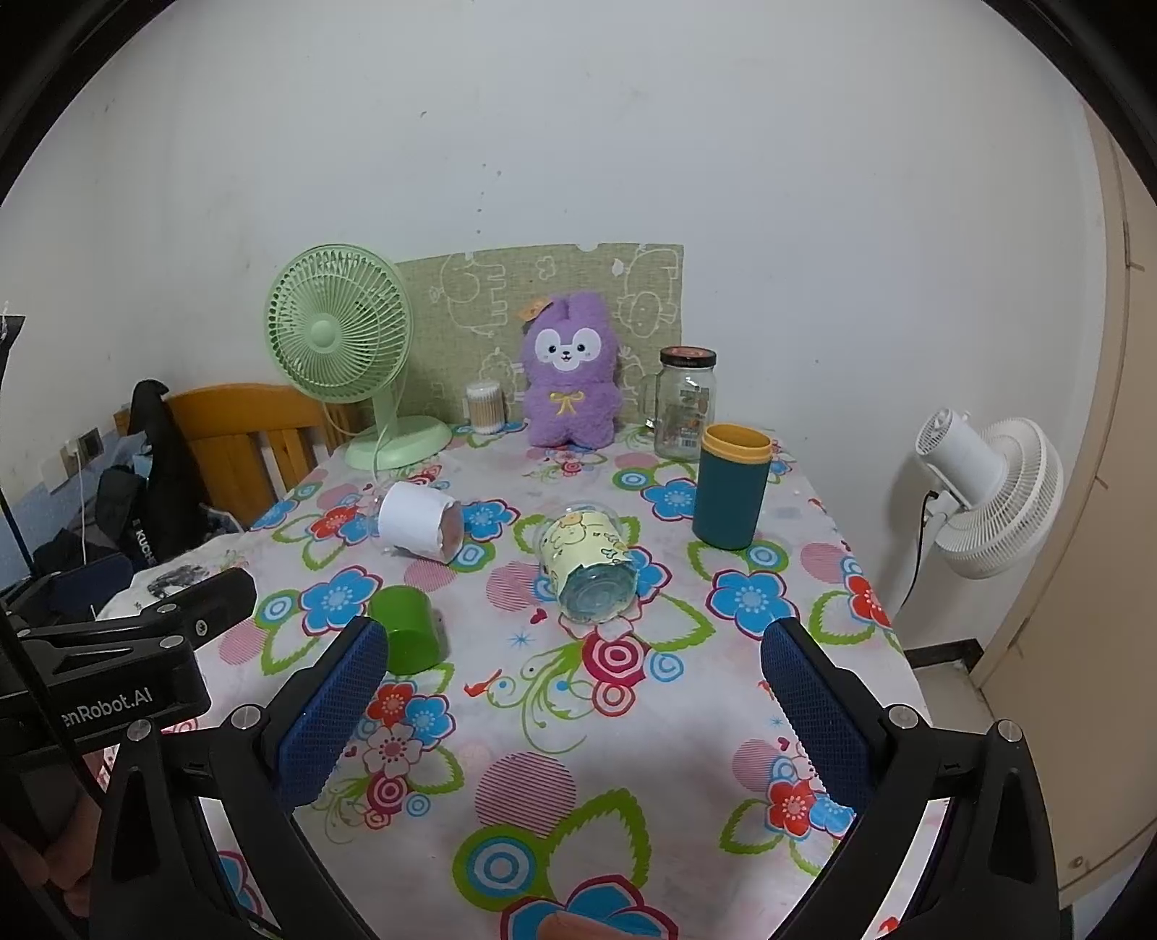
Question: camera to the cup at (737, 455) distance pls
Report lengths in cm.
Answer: 36.1 cm

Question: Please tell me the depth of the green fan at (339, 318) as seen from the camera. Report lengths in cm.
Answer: 45.5 cm

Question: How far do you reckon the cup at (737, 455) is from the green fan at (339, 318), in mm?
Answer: 470 mm

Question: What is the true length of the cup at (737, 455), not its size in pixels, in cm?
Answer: 11.7 cm

